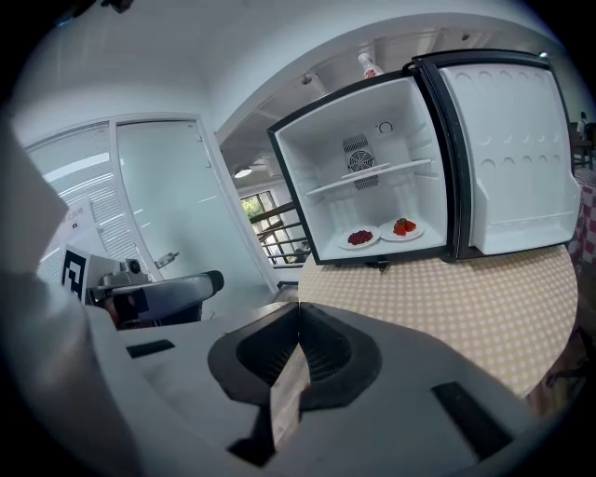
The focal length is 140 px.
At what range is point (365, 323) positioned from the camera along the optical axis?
68 millimetres

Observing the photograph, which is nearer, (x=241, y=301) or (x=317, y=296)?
(x=317, y=296)

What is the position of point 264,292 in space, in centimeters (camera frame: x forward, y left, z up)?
(169.0, 43.6, -72.7)

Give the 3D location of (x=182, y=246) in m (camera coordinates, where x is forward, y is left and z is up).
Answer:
(1.033, 1.023, -0.101)

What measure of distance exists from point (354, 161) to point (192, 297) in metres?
0.56

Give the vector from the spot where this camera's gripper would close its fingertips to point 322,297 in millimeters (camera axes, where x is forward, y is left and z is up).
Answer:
(278, -75, -129)

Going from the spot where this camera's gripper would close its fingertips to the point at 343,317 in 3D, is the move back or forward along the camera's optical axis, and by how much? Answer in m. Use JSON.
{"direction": "back", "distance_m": 0.028}

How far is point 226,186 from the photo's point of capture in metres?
1.41

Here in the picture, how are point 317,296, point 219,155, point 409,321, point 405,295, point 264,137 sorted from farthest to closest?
point 264,137, point 219,155, point 317,296, point 405,295, point 409,321

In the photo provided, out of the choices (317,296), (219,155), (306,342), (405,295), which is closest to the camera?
(306,342)

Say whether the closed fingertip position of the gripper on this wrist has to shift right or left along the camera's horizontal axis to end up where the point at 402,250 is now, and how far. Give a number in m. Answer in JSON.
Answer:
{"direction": "right", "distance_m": 0.292}

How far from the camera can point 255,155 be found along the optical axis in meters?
3.41

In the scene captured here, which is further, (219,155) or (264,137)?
(264,137)

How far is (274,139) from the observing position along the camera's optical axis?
1.158 feet

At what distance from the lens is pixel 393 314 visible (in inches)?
9.62

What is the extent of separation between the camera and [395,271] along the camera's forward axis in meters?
0.35

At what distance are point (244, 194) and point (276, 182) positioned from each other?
130.8 centimetres

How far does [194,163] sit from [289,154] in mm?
1418

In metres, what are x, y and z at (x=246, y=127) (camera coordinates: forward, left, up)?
(2.912, 1.330, 2.709)

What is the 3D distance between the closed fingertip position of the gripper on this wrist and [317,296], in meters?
0.33

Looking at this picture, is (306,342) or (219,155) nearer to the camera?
(306,342)

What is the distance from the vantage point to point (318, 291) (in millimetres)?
416

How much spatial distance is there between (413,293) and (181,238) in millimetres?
1517

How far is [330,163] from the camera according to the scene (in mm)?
506

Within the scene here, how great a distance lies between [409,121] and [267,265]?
1749 mm

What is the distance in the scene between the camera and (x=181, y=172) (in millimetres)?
1060

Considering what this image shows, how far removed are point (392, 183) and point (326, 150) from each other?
27.5 cm
